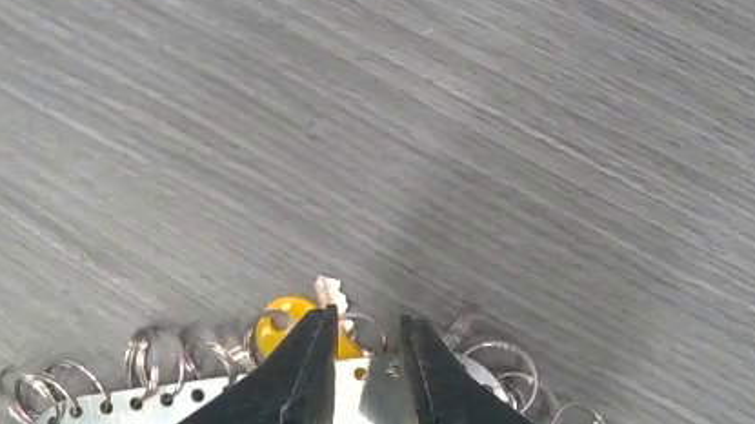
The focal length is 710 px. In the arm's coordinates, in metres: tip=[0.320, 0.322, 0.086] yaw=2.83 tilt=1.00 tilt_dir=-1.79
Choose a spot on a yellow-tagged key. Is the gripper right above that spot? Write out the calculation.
Yellow-tagged key: at (288, 304)
Spot straight below the gripper: (399, 334)
Offset right in the image ≈ -0.034 m
Offset up in the image ≈ 0.009 m
Image right, in the arm's axes = (cos(yaw), sin(yaw)) = (cos(2.83), sin(2.83)) = (-0.952, 0.307)
Image up, in the arm's axes = (-sin(yaw), cos(yaw)) = (-0.307, -0.952)
Move = offset right * image right + offset up * image up = -0.034 * (-0.952, 0.307) + 0.009 * (-0.307, -0.952) = (0.030, -0.019) m
Goal = tip + move = (0.320, 0.322) + (0.030, -0.019) = (0.350, 0.303) m
Distance to move = sqrt(0.030^2 + (-0.019)^2) = 0.036 m
Lined up (within 0.02 m)? 0.036 >= 0.02, so no
